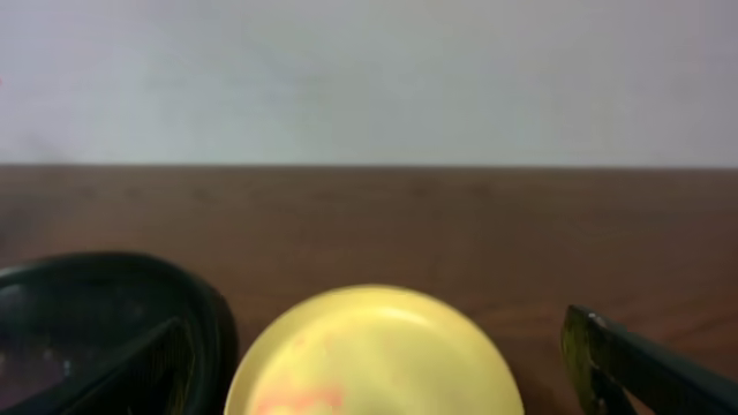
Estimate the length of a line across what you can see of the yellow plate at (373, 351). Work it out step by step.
True size ≈ 18.2 cm
Edge pixels: (249, 350), (497, 350)
Apparent size = 497 − 249 = 248 px
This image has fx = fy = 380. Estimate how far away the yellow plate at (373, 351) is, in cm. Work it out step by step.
Distance from the camera = focal length × true size / apparent size = 380 × 18.2 / 248 = 27.9 cm
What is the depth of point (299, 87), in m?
0.579
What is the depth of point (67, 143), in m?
0.666
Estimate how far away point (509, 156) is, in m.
0.600
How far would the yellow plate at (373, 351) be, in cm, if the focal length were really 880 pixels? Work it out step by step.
Distance from the camera = focal length × true size / apparent size = 880 × 18.2 / 248 = 64.6 cm
